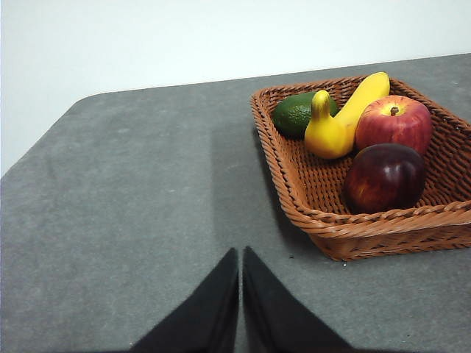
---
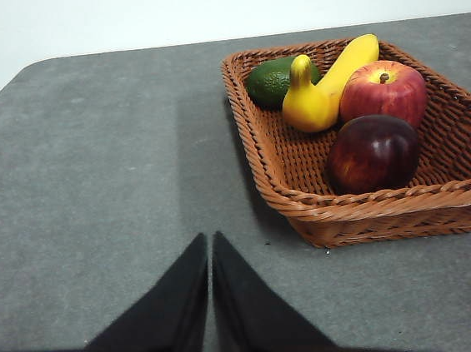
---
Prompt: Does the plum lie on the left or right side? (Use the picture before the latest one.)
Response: right

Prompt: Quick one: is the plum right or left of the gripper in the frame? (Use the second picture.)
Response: right

